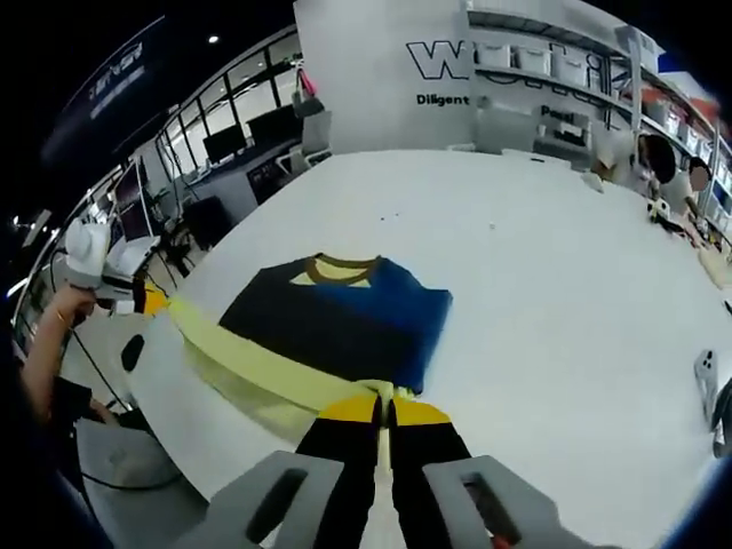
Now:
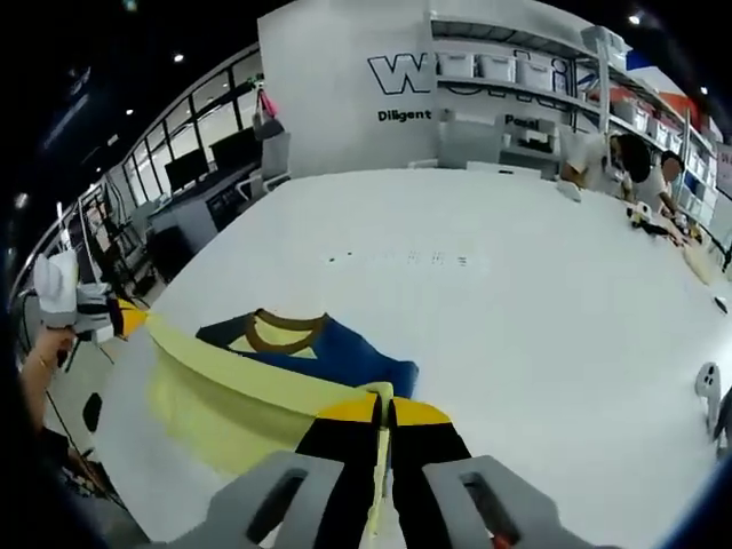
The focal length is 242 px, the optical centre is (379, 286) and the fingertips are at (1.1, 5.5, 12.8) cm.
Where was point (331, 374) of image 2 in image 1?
[375, 310]
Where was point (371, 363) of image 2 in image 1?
[416, 291]
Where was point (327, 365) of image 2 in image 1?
[379, 294]
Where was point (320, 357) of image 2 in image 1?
[374, 286]
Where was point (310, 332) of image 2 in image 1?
[365, 269]
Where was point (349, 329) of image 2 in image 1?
[399, 267]
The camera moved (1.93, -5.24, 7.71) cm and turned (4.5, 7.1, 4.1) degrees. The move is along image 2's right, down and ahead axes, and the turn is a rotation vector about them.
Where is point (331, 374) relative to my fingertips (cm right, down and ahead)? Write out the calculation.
In image 1: (375, 310)
Lens distortion: too large to triangulate
Estimated depth ~ 25.1 cm
Right of the camera ~ -5.4 cm
Down from the camera ~ 9.7 cm
From the fingertips = (right, down, depth) - fingertips = (-5.4, 9.7, 25.1) - (1.1, 5.5, 12.8) = (-6.5, 4.2, 12.3) cm
Would the fingertips close on that exact spot? no
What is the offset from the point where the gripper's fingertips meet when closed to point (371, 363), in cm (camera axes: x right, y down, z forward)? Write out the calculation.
In image 1: (416, 291)
Lens distortion: small
With the camera's turn undone = (416, 291) rotated by (-4.5, -7.1, -4.1) degrees = (387, 308)
Shift in y = 308 - 363 = -55 px
Pixels from centre = 308 - 286 = 22 px
Depth = (focal length * move down - pixels from centre * move ahead) / shift = (242 * (-5.24) - 22 * 7.71) / (-55) = (-1268.08 - 169.62) / (-55) = -1437.7 / (-55) = 26.1 cm
Right of the camera ~ -1.0 cm
Down from the camera ~ 8.6 cm
From the fingertips = (right, down, depth) - fingertips = (-1.0, 8.6, 26.1) - (1.1, 5.5, 12.8) = (-2.1, 3.1, 13.3) cm
Would the fingertips close on that exact spot? no
